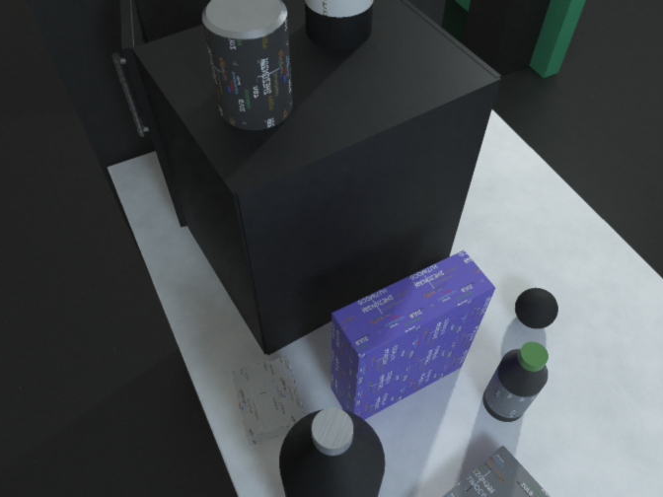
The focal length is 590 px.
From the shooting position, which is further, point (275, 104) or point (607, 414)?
point (607, 414)

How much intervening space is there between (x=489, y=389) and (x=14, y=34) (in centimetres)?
255.2

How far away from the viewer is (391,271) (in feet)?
2.686

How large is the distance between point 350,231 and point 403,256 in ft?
0.487

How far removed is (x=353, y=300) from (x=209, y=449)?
834mm

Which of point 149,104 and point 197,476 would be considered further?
point 197,476

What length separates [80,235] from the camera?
6.043 ft

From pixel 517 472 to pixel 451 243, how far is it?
325mm

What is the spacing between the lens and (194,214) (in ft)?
2.607

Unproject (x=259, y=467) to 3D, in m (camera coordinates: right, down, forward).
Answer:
(-0.086, 0.265, 0.710)

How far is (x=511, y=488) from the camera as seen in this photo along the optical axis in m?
0.667

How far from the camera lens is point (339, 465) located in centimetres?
43.9

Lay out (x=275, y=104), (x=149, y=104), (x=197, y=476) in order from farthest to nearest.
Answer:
(x=197, y=476)
(x=149, y=104)
(x=275, y=104)

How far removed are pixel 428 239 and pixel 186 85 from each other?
379mm

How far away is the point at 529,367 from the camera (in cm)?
64.5

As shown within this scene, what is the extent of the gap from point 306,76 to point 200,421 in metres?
1.111

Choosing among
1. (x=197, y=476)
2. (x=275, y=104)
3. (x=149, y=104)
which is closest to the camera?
(x=275, y=104)

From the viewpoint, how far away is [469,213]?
94.4 centimetres

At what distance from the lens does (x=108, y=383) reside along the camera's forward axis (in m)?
1.554

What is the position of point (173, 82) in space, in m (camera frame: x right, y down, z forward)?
(-0.168, -0.176, 0.622)

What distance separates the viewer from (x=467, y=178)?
2.449ft

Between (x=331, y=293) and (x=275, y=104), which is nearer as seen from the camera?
(x=275, y=104)

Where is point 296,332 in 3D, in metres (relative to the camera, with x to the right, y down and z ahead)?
(-0.047, 0.114, 0.793)
